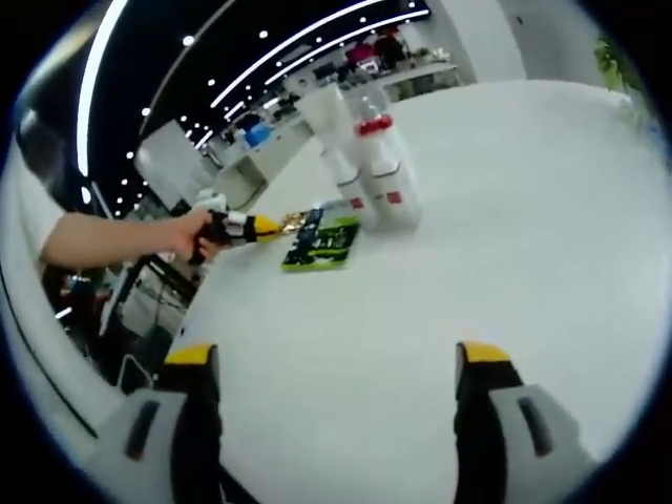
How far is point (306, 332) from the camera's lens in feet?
0.751

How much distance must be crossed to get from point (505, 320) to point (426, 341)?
7.0cm

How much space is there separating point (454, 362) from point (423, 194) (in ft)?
0.742

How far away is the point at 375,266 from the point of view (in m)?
0.247

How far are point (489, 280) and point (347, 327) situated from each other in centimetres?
14.5

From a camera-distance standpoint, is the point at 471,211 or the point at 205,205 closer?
the point at 471,211

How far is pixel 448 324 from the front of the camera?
160 millimetres

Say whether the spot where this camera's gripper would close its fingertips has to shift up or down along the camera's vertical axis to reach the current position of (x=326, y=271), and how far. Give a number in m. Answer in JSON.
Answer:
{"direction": "up", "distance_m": 0.027}

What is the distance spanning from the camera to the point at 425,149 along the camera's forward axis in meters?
0.375

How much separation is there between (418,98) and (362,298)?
0.888 metres

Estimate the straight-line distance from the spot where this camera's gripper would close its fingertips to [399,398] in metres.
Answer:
0.072

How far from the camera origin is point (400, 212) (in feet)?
0.780

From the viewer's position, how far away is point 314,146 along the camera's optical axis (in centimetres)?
81.6

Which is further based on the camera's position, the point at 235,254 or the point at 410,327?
the point at 235,254

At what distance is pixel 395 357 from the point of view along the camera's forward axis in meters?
0.165

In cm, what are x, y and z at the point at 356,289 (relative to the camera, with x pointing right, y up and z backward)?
(2.1, -4.4, -23.7)

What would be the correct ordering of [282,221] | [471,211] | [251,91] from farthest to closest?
[251,91] → [282,221] → [471,211]

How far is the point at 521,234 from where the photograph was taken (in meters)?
0.168

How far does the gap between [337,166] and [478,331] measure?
21.3 centimetres

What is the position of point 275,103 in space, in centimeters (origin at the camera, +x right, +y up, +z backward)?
(-158.6, 374.0, -458.6)

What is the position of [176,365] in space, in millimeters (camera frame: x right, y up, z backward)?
(-74, -54, -71)

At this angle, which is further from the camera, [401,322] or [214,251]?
[214,251]

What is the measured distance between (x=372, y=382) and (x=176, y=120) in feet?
18.350

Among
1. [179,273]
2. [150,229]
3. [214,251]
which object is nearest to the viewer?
[150,229]

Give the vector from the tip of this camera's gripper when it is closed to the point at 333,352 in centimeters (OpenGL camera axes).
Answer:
(-1.5, -4.5, -6.9)

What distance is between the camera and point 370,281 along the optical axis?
0.770 ft

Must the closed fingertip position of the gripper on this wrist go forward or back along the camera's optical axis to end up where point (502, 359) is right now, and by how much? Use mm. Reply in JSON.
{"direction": "back", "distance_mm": 58}
